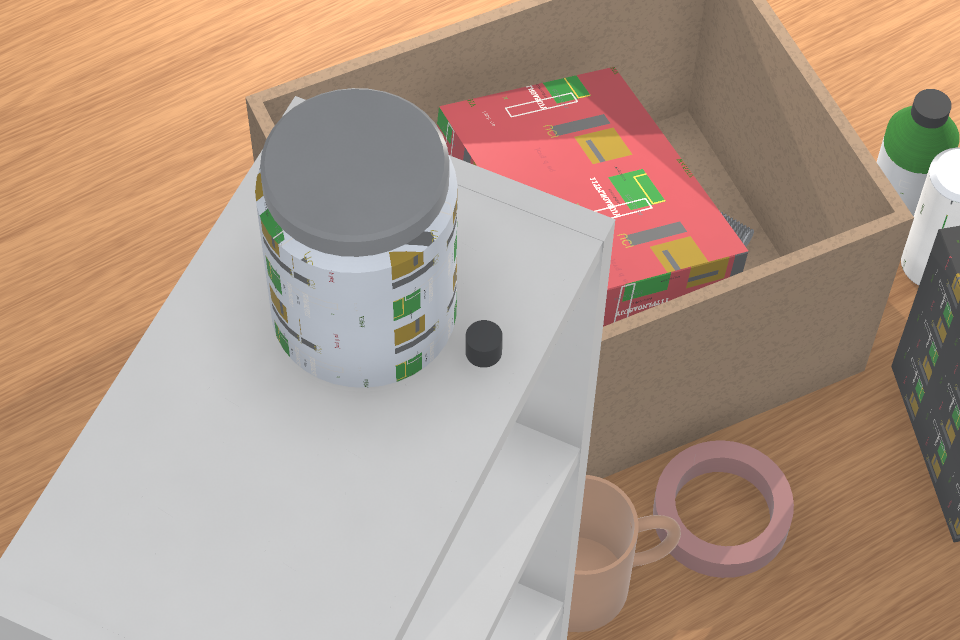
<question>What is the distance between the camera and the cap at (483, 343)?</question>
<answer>98.6 cm</answer>
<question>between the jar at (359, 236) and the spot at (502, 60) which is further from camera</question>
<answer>The spot at (502, 60)</answer>
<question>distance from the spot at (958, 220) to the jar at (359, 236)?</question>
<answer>91.5 cm</answer>
